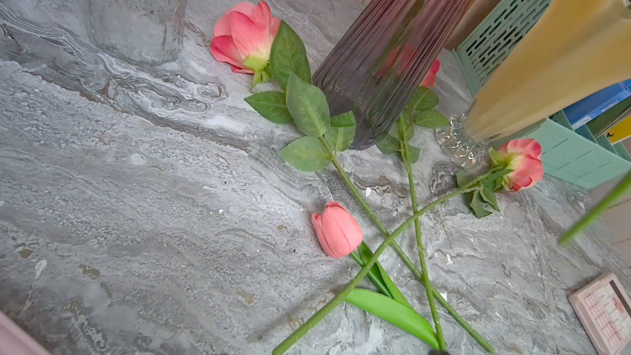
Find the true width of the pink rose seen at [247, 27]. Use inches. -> 2.2 inches
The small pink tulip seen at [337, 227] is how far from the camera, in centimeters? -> 24.4 centimeters
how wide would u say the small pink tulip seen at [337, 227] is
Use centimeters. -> 3.4 centimeters
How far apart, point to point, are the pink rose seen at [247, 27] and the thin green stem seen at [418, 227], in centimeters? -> 25.5 centimeters
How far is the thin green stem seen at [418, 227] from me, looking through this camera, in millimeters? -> 325 millimeters
